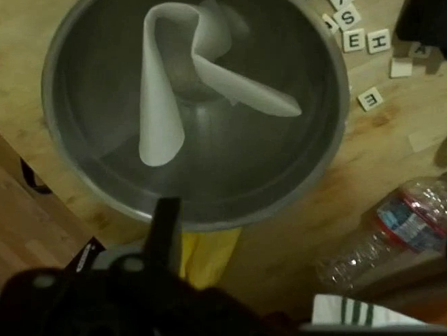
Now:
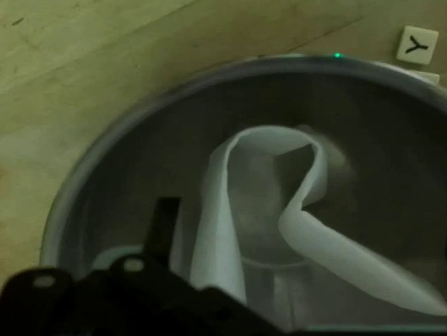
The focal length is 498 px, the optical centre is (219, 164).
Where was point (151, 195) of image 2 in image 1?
[107, 57]
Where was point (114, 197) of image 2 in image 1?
[81, 60]
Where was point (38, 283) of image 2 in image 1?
on the gripper
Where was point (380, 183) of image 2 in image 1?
[266, 36]
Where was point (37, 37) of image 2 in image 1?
out of view
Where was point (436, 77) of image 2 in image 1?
out of view
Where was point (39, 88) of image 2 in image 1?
out of view
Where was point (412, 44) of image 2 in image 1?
out of view
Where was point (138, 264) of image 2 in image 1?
on the gripper
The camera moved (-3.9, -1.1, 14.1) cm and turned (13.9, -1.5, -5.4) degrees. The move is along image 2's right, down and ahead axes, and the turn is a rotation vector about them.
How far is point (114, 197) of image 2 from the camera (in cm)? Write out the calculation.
Match in image 1: (81, 60)
Lens distortion: small
Corrected for the turn = (81, 60) rotated by (-13.9, 1.5, 5.4) degrees = (102, 171)
Shift in y = 171 - 197 = -26 px
Pixels from centre = 171 - 164 = 7 px
Depth = (focal length * move down - pixels from centre * move ahead) / shift = (498 * (-1.1) - 7 * 14.1) / (-26) = (-547.8 - 98.7) / (-26) = -646.5 / (-26) = 24.9 cm
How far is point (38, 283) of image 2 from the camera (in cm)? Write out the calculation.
Match in image 1: it moves with the camera, so can't triangulate
Estimated depth ~ 10.5 cm
